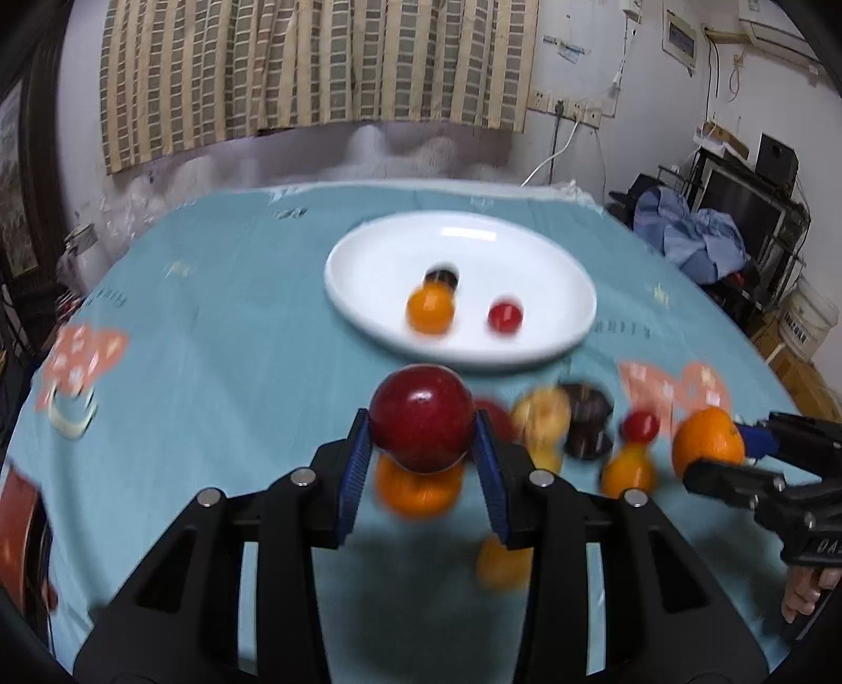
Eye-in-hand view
camera range to the curtain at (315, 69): 60 centimeters
breadth of the small orange fruit at (429, 310): 4 centimeters
the small red fruit at (504, 317) est. width: 3 centimeters
proximity winner the dark red apple vs the white plate: The dark red apple
